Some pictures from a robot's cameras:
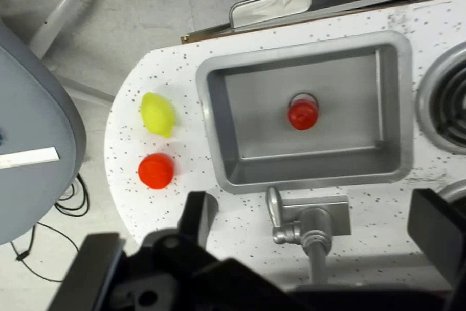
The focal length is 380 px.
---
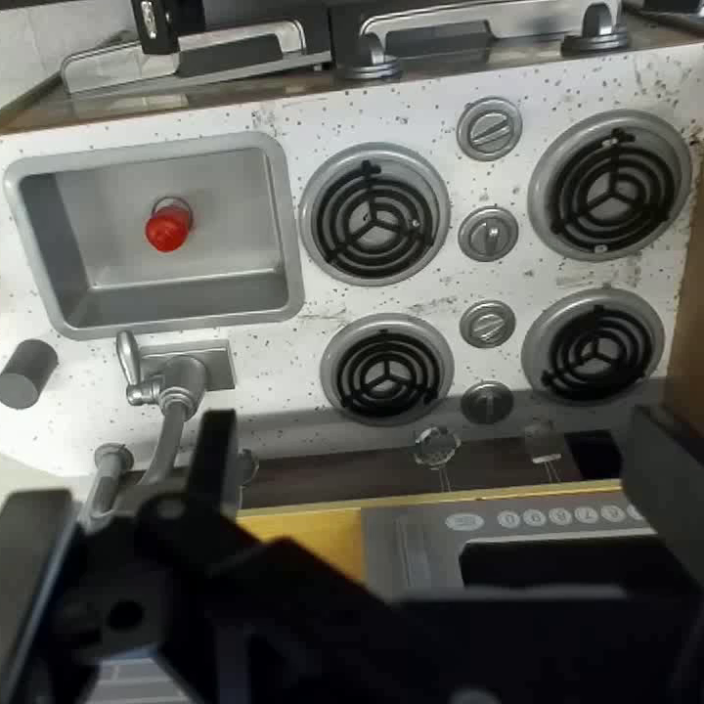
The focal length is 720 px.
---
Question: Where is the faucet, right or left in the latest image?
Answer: left

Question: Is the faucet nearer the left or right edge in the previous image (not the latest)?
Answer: right

